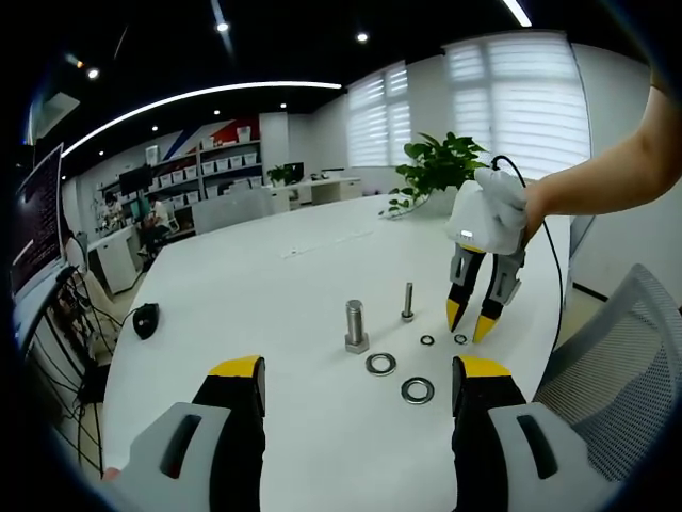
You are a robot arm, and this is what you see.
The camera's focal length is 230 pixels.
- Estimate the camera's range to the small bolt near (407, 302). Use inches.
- The small bolt near (407, 302) sits about 11.9 in away.
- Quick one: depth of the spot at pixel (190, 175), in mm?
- Maybe 2879 mm.
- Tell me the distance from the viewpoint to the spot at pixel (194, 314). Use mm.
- Close to 335 mm.
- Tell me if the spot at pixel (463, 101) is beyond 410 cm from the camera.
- No.
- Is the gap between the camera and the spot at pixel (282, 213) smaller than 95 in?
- Yes.
